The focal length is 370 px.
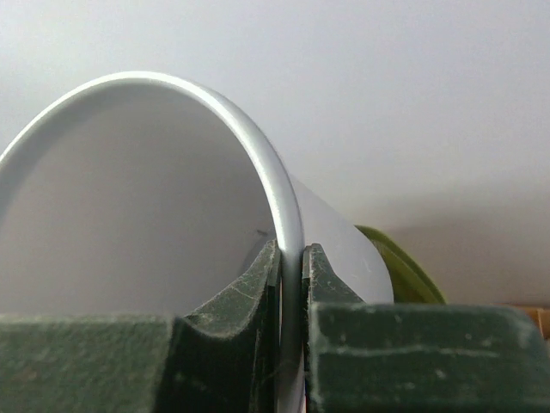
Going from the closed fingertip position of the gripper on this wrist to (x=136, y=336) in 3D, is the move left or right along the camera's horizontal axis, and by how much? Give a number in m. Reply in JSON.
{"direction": "left", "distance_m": 0.021}

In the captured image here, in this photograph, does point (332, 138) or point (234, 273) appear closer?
point (234, 273)

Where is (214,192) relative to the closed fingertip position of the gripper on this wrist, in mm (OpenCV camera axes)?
(-50, -28, 114)

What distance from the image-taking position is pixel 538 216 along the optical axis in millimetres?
453

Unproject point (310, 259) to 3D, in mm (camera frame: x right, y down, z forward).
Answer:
(11, 17, 117)

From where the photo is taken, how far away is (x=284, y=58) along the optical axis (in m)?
0.435

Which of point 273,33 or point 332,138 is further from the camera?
point 332,138

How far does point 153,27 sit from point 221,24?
9.2 cm

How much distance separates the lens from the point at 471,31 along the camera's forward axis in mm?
347

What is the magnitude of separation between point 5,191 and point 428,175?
0.428 meters

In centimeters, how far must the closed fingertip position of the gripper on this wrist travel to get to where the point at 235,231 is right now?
13.9

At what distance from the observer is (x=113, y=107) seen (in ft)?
0.746

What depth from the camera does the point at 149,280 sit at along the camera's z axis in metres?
0.285

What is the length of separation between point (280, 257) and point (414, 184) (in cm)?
40.6

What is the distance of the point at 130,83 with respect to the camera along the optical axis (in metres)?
0.200

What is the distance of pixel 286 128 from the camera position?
1.618ft

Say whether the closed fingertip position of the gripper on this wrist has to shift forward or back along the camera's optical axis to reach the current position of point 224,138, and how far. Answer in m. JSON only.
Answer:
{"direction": "forward", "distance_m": 0.068}

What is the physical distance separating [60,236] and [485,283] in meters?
0.583

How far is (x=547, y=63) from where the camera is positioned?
33.8 centimetres

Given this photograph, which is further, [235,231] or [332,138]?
[332,138]

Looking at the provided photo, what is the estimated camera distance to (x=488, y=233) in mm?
498

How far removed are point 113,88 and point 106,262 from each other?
12.8cm

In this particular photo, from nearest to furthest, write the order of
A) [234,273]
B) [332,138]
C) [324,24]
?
1. [234,273]
2. [324,24]
3. [332,138]

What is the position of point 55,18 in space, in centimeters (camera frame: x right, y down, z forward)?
(-28.4, -24.4, 51.0)

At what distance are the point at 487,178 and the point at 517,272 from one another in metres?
0.192

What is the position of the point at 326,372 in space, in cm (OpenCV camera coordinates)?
(0.4, 1.4, 3.1)

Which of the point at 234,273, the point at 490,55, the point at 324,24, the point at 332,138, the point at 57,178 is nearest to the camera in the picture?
the point at 57,178
